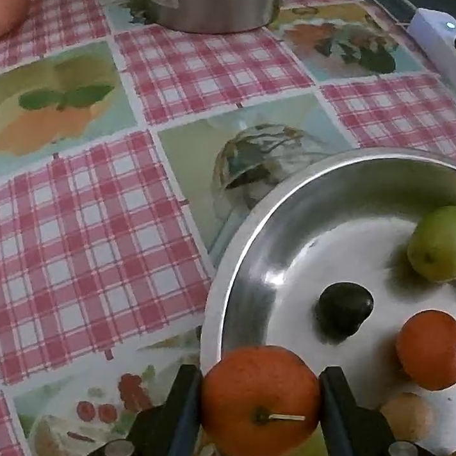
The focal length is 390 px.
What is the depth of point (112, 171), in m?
0.221
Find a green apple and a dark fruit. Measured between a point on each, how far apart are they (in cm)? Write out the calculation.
Green apple: pixel (446, 241), depth ~ 19.1 cm
Dark fruit: pixel (343, 305), depth ~ 18.6 cm
Offset across the image ~ 6.7 cm
Depth offset = 19.1 - 18.6 = 0.5 cm
Distance = sqrt(offset across the image**2 + depth offset**2) = sqrt(6.7**2 + 0.5**2) = 6.7 cm
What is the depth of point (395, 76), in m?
0.289
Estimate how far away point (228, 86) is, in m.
0.257
